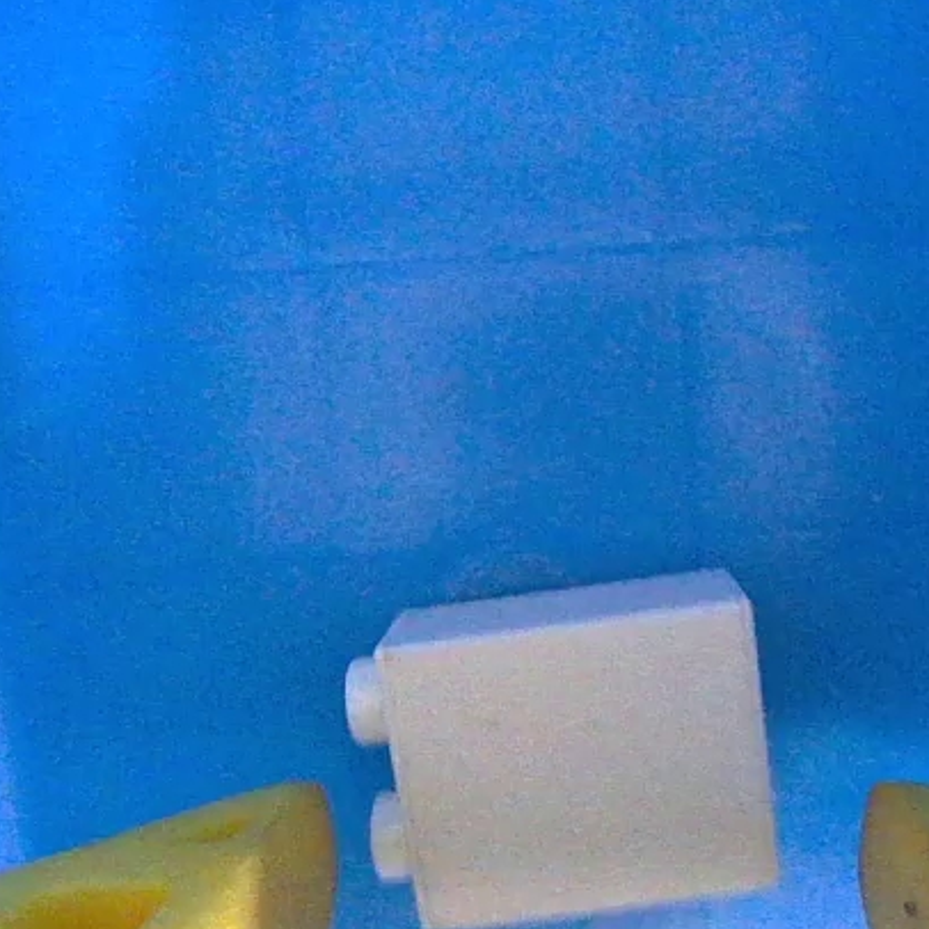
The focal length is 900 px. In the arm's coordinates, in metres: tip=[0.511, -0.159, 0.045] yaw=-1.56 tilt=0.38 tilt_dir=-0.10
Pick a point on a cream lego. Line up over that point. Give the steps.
Cream lego: pixel (575, 753)
Spot straight below the gripper: (596, 832)
Error right in the picture ≈ -0.003 m
Error up in the picture ≈ 0.009 m
Picture right, in the arm's axes = (cos(yaw), sin(yaw)) = (cos(-1.56), sin(-1.56)) = (0.011, -1.000)
Picture up, in the arm's axes = (-sin(yaw), cos(yaw)) = (1.000, 0.011)
Move = error right × picture right + error up × picture up = -0.003 × (0.011, -1.000) + 0.009 × (1.000, 0.011) = (0.009, 0.003) m
Goal = tip + move = (0.511, -0.159) + (0.009, 0.003) = (0.520, -0.156) m
Distance to move = √(0.009² + 0.003²) = 0.009 m
Lined up before moving (within 0.02 m)? 0.009 < 0.02, so yes
